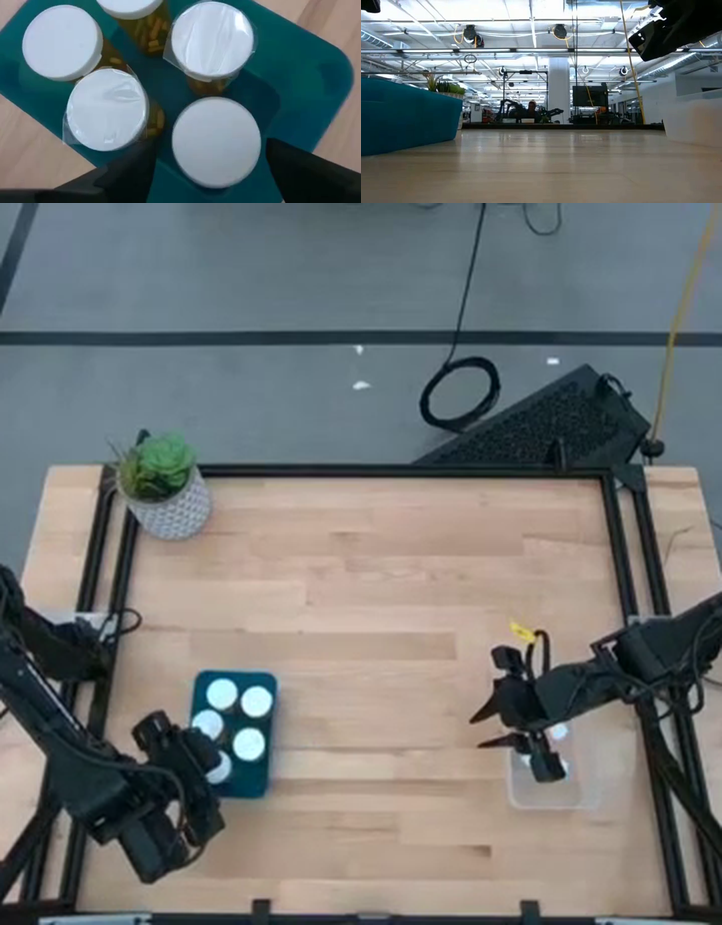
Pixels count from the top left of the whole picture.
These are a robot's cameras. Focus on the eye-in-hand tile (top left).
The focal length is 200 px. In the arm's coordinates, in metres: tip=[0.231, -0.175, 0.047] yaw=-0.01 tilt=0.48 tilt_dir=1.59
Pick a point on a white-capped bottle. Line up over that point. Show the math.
White-capped bottle: at (216, 141)
Going straight down, the gripper lands at: (212, 147)
Offset right in the image: about 0.001 m
Offset up in the image: about 0.004 m
Image right, in the arm's axes = (cos(yaw), sin(yaw)) = (cos(-0.01), sin(-0.01)) = (1.000, -0.010)
Image up, in the arm's axes = (-sin(yaw), cos(yaw)) = (0.010, 1.000)
Move = offset right * image right + offset up * image up = 0.001 * (1.000, -0.010) + 0.004 * (0.010, 1.000) = (0.001, 0.004) m
Target = tip + move = (0.231, -0.175) + (0.001, 0.004) = (0.232, -0.171) m
Distance to move = sqrt(0.001^2 + 0.004^2) = 0.004 m
Already lined up (within 0.02 m)? 0.004 < 0.02, so yes
